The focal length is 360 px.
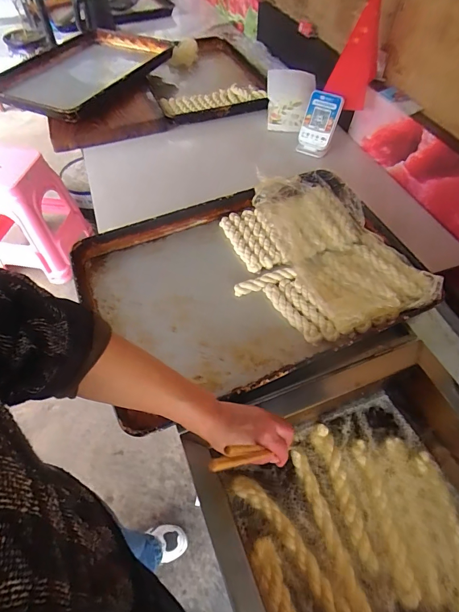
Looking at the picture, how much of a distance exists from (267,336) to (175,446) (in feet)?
2.80

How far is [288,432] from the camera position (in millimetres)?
492

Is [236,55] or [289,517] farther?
[236,55]

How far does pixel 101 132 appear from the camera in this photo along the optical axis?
1.08 meters

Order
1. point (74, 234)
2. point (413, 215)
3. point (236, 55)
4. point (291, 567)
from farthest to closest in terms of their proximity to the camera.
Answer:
point (74, 234) > point (236, 55) > point (413, 215) > point (291, 567)

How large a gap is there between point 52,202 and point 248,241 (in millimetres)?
1470

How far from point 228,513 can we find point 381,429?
0.35 m

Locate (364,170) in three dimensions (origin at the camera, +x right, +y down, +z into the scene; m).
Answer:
(0.391, -0.392, 1.045)

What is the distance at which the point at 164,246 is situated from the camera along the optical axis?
30.37 inches

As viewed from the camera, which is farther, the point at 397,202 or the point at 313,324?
the point at 397,202

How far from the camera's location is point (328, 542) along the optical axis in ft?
1.90

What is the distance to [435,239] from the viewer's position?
855 millimetres

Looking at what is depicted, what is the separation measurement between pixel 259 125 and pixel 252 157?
102mm

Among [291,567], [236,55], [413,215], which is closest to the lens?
[291,567]

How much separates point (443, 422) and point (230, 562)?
41.6 centimetres

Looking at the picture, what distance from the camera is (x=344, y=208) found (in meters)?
0.80

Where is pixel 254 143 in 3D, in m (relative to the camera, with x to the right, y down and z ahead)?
(0.085, -0.551, 1.223)

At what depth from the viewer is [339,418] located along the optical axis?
2.297 ft

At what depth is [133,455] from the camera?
131.8 cm

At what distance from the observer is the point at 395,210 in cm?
93.8

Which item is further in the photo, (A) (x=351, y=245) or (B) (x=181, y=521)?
(B) (x=181, y=521)

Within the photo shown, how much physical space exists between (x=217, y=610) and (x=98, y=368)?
3.513 ft

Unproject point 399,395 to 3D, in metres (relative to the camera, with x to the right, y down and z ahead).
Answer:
(0.332, 0.174, 0.710)
